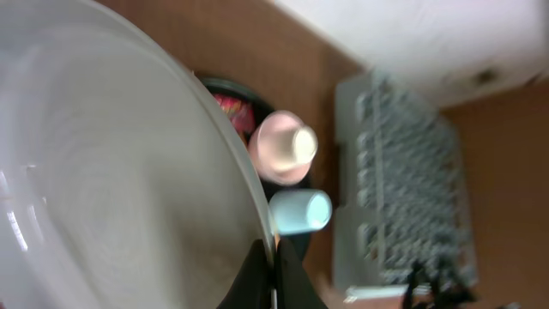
The camera sees the point at <342, 49> at a depth of 28.9 inches.
The point at <420, 24> lies at roughly 25.4 inches from the camera.
Between the point at <333, 158> and the point at <375, 275>, the object deeper in the scene is the point at <333, 158>.
The real-world distance between the point at <516, 245> and the point at <342, 49> is approximately 27.5 inches.
The image puts the point at <467, 16> at a depth of 24.3 inches.
